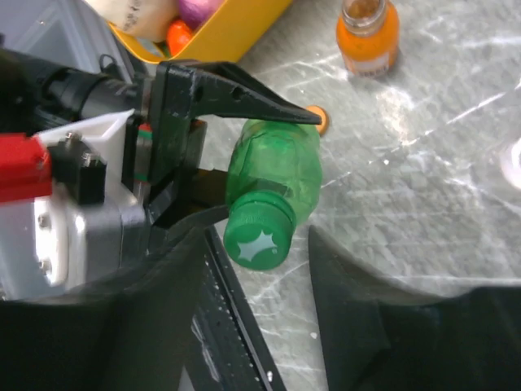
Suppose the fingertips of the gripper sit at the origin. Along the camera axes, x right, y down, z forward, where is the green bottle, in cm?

(0.9, -3.0, 1.6)

